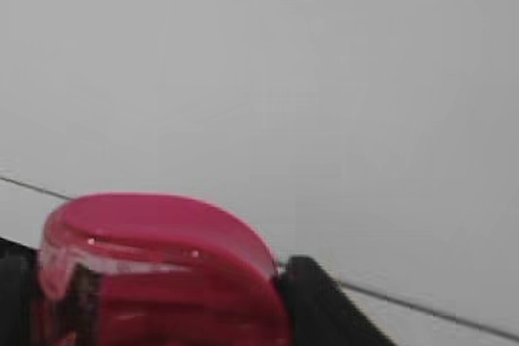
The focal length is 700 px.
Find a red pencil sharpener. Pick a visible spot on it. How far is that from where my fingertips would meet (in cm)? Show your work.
Where the fingertips would meet: at (153, 275), depth ≈ 12.1 cm
Red pencil sharpener: at (162, 316), depth ≈ 10.5 cm
Forward = object depth − fingertip depth = 10.5 − 12.1 = -1.6 cm
Right of the fingertips ≈ 0.1 cm
Down from the fingertips ≈ 0.3 cm
Distance = √(forward² + right² + down²) = √((-1.6)² + 0.1² + 0.3²) = 1.6 cm
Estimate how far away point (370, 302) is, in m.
0.291
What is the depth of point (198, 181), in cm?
33.8
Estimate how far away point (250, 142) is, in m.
0.350
